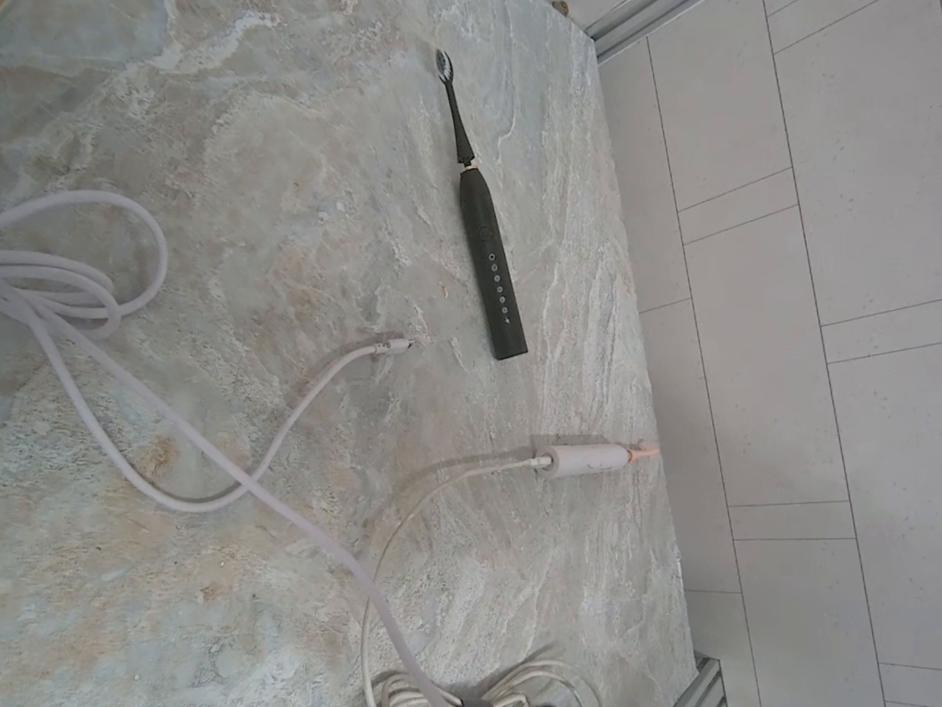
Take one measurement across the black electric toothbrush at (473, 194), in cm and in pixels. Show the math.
Physical size ~ 22.4 cm
Edge pixels: (439, 49), (512, 356)
Size in the image = sqrt((512 - 439)**2 + (356 - 49)**2) = 316 px
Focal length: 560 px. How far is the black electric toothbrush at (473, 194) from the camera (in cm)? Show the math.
Distance from the camera = focal length * physical size / size in the image = 560 * 22.4 / 316 = 39.7 cm
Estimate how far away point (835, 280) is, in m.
0.555
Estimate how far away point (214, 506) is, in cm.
25.7
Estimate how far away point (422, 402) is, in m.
0.364
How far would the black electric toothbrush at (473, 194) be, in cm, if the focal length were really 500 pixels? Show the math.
Distance from the camera = focal length * physical size / size in the image = 500 * 22.4 / 316 = 35.4 cm
